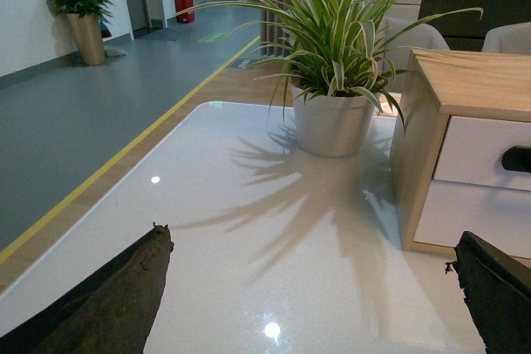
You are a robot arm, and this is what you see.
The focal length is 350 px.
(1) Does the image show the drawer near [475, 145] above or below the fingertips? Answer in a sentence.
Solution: In the image, the drawer near [475, 145] is above the fingertips.
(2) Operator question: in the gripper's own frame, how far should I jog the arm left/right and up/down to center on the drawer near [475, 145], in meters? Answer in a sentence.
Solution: To line the gripper up with the drawer near [475, 145] in its own frame, it should move 0.196 meters right and 0.091 meters down.
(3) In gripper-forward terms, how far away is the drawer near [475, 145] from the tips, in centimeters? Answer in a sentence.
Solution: The axial distance from the jaws to the drawer near [475, 145] is 24.5 centimeters.
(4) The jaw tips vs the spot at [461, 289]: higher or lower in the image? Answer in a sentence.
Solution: In the image, the jaw tips appear higher than the spot at [461, 289].
